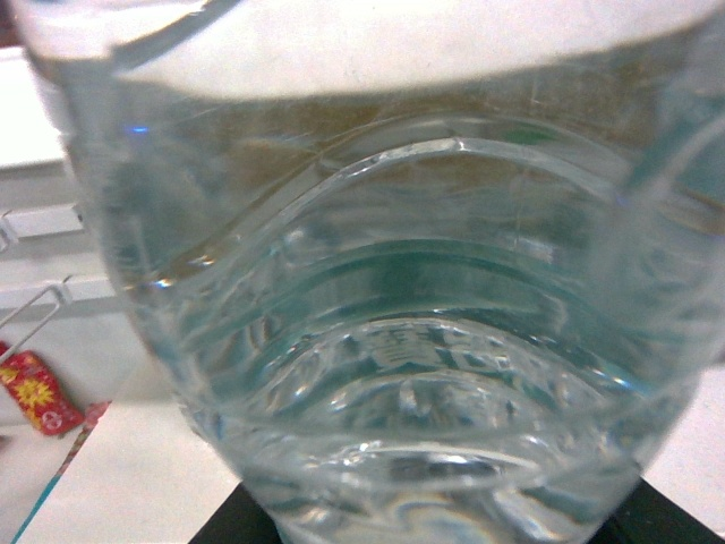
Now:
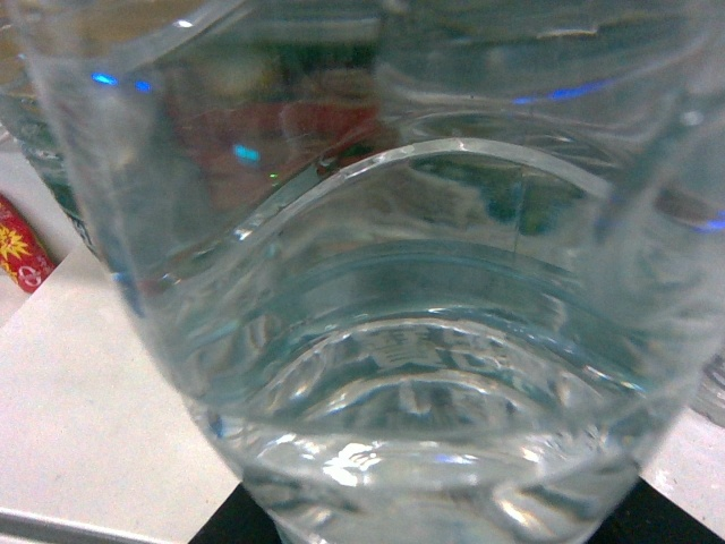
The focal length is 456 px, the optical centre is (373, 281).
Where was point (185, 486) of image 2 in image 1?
hidden
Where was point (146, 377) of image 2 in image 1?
[191, 456]
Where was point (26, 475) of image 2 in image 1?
[124, 526]
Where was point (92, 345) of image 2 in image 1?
[149, 443]
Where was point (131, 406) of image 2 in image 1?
[184, 475]
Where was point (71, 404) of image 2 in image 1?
[143, 480]
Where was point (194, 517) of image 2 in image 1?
hidden
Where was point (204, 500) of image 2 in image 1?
hidden
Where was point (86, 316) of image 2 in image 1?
[141, 426]
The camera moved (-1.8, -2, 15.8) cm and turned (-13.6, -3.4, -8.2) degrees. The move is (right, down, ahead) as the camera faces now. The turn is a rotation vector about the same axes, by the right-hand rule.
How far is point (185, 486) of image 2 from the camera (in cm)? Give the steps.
In image 1: hidden, so can't triangulate
Depth ≈ 19.9 cm
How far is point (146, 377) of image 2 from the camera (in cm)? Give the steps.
In image 1: (191, 456)
Lens distortion: small
Corrected for the turn = (191, 456) rotated by (13.6, 3.4, 8.2) degrees = (216, 315)
Parallax in x = 216 − 146 = 70 px
Pixels from centre = 216 − 373 = -157 px
Depth = (focal length × move right − pixels from centre × move ahead) ÷ parallax = (456 × (-1.8) − (-157) × 15.8) ÷ 70 = (-820.8 − (-2480.6)) ÷ 70 = 1659.8 ÷ 70 = 23.7 cm
